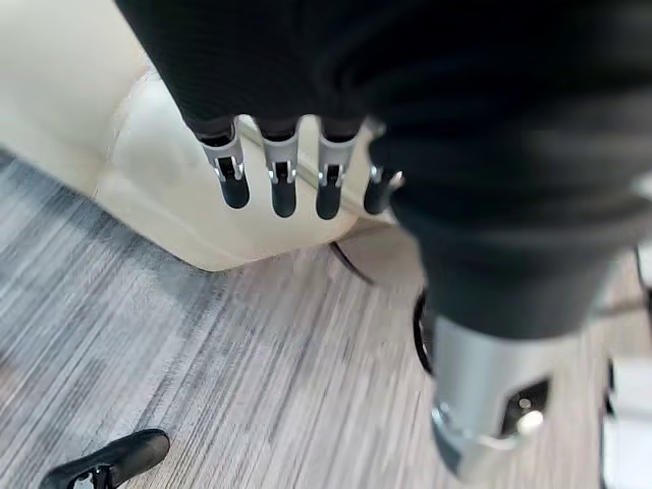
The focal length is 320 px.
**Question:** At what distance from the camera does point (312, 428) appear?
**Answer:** Looks like 746 mm.

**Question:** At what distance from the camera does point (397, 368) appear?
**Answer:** Looks like 955 mm.

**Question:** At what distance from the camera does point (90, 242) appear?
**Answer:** Looks like 575 mm.

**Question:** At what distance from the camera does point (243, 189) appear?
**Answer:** Looks like 165 mm.

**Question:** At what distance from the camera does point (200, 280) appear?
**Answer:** Looks like 661 mm.

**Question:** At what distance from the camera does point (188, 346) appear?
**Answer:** Looks like 626 mm.

